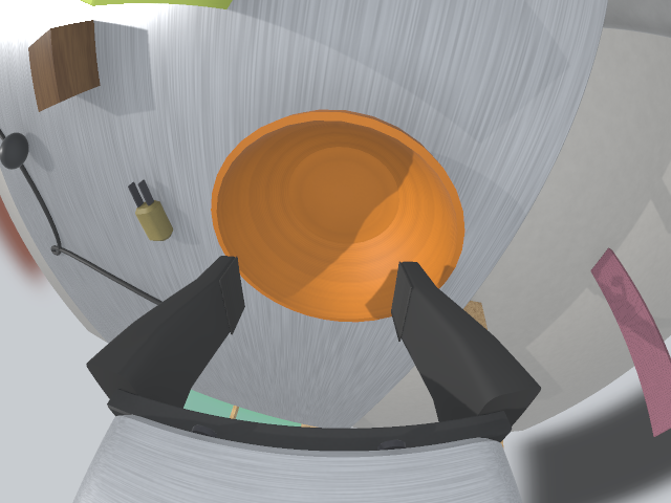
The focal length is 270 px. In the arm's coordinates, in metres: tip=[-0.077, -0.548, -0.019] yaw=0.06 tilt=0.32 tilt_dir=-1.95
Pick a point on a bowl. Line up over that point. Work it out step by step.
Bowl: at (336, 213)
Spot straight below the gripper: (338, 207)
Error right in the image: about -0.001 m
Error up in the image: about -0.004 m
Image right, in the arm's axes = (cos(yaw), sin(yaw)) = (cos(0.06), sin(0.06)) = (0.998, 0.060)
Image up, in the arm's axes = (-sin(yaw), cos(yaw)) = (-0.060, 0.998)
Move = error right * image right + error up * image up = -0.001 * (0.998, 0.060) + (-0.004) * (-0.060, 0.998) = (-0.001, -0.004) m
Target = tip + move = (-0.077, -0.548) + (-0.001, -0.004) = (-0.078, -0.552) m
Length of the move = sqrt((-0.001)^2 + (-0.004)^2) = 0.004 m
Lined up already (within 0.02 m)? 0.004 < 0.02, so yes
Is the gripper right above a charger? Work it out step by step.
Charger: at (150, 214)
Spot straight below the gripper: (338, 207)
Error right in the image: about -0.130 m
Error up in the image: about -0.009 m
Image right, in the arm's axes = (cos(yaw), sin(yaw)) = (cos(0.06), sin(0.06)) = (0.998, 0.060)
Image up, in the arm's axes = (-sin(yaw), cos(yaw)) = (-0.060, 0.998)
Move = error right * image right + error up * image up = -0.130 * (0.998, 0.060) + (-0.009) * (-0.060, 0.998) = (-0.129, -0.017) m
Target = tip + move = (-0.077, -0.548) + (-0.129, -0.017) = (-0.206, -0.565) m
Length of the move = sqrt((-0.129)^2 + (-0.017)^2) = 0.130 m
Lined up (within 0.02 m)? 0.130 >= 0.02, so no
